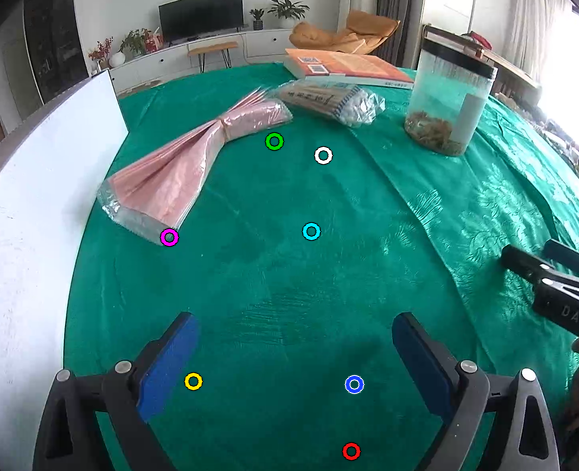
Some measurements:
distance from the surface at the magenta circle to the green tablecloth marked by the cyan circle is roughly 3.5 inches
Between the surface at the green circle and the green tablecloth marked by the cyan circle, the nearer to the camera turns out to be the green tablecloth marked by the cyan circle.
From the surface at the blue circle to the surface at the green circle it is 7.8 inches.
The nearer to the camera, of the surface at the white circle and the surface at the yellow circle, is the surface at the yellow circle.
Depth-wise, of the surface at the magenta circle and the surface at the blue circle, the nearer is the surface at the blue circle.
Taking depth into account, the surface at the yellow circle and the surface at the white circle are 7.3 inches apart.
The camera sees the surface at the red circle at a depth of 3.0 inches.
